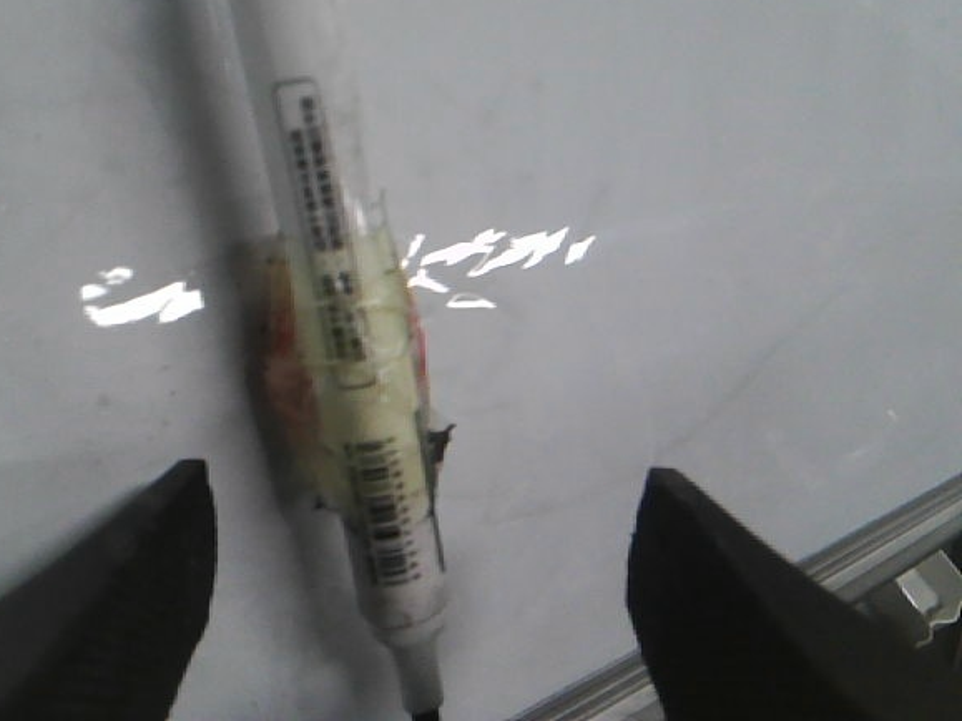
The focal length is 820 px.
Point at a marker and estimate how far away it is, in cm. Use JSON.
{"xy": [351, 331], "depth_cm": 11.7}
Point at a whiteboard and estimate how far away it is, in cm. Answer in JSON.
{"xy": [665, 155], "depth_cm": 19.1}
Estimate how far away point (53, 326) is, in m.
0.119
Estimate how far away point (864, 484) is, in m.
0.257
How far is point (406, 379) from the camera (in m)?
0.122
